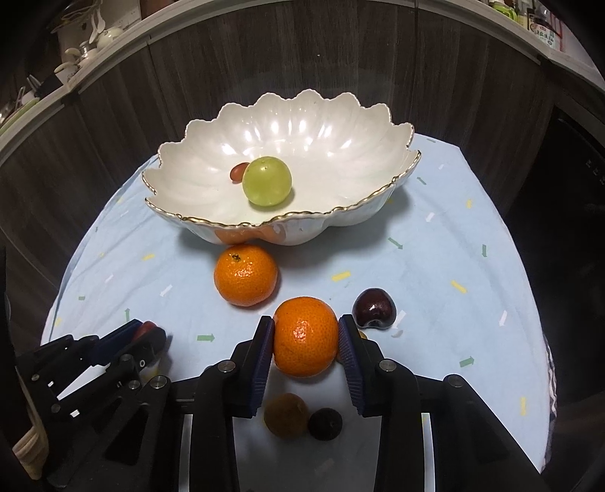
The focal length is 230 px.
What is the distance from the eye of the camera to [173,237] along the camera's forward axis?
0.722 ft

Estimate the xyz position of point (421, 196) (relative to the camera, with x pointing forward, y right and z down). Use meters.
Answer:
(0.225, 0.125, -0.069)

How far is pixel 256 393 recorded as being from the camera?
6.8cm

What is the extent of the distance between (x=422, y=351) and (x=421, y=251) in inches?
3.45

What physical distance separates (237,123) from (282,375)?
0.325m

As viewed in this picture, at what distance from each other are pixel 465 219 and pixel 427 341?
141mm

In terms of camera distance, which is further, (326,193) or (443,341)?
(326,193)

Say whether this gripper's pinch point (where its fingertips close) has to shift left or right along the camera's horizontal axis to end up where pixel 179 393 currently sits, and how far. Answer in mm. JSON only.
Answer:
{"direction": "left", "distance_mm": 44}

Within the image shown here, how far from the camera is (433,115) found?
1.329 ft

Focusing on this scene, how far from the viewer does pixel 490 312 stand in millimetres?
142

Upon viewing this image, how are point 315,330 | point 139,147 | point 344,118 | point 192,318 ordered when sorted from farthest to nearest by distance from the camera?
point 139,147 > point 344,118 > point 192,318 > point 315,330

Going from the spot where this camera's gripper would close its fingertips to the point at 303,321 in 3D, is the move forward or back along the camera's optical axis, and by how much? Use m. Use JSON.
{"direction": "back", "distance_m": 0.019}

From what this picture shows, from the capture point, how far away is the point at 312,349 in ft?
0.346

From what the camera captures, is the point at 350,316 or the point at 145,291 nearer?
the point at 350,316

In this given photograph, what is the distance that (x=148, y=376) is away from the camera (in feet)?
0.451

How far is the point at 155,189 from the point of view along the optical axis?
0.604ft

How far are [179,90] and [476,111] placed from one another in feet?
2.358

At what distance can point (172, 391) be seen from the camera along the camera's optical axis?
0.199ft

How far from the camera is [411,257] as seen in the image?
0.183 m

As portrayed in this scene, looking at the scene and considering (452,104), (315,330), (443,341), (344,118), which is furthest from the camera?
(452,104)

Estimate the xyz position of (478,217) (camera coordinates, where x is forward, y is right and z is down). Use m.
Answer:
(0.199, 0.187, -0.048)

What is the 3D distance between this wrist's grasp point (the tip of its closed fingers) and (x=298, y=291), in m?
0.050

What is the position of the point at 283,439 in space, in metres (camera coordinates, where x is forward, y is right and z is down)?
(0.113, -0.014, 0.111)

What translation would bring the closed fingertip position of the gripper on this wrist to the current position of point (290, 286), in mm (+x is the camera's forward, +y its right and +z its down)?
(50, -12, -17)

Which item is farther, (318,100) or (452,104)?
(452,104)

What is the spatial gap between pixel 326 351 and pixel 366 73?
515mm

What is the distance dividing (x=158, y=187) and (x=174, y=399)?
0.680 feet
